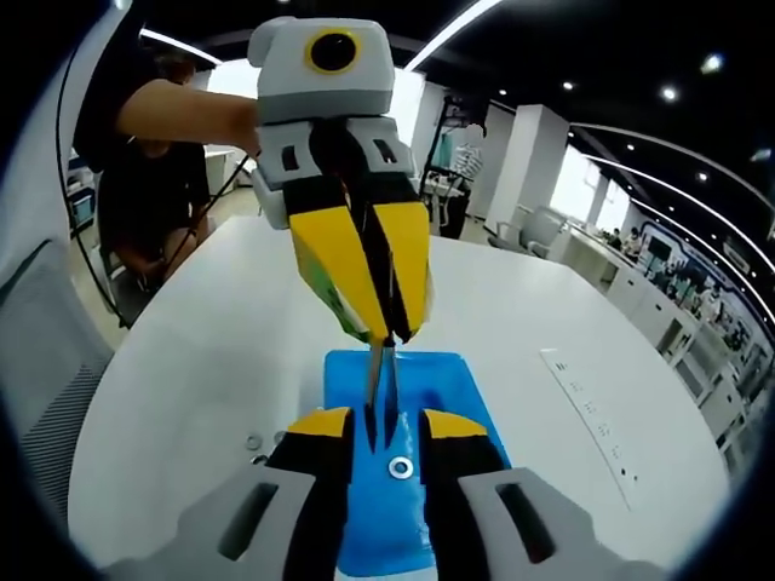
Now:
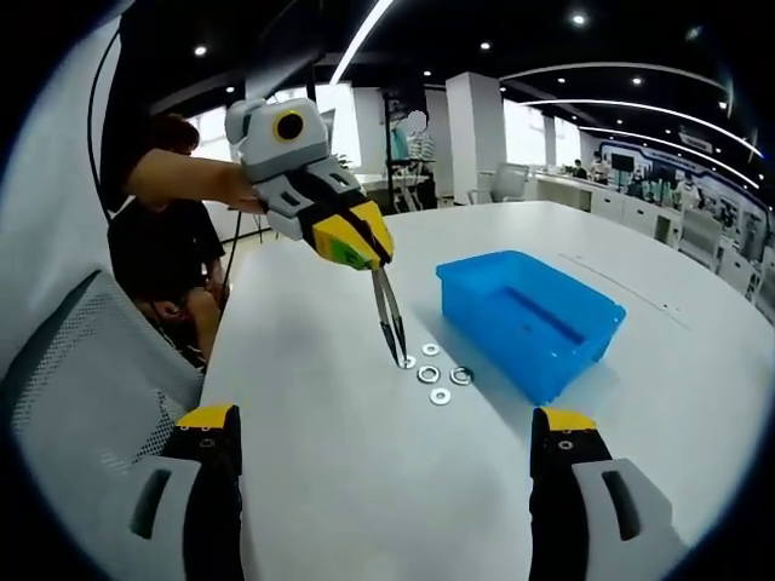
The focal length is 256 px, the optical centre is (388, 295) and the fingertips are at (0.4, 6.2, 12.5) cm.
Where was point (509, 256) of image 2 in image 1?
[451, 360]
